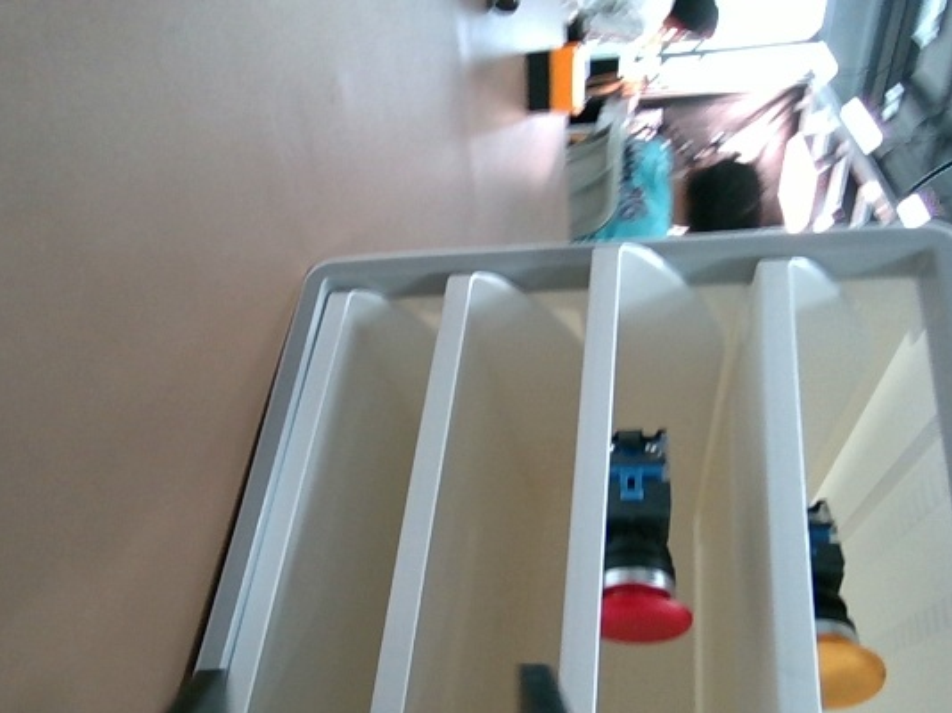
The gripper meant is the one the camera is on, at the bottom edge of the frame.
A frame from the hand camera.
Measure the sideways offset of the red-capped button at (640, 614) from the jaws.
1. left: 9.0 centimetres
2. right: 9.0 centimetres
2
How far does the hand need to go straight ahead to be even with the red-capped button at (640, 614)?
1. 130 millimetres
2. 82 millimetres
2
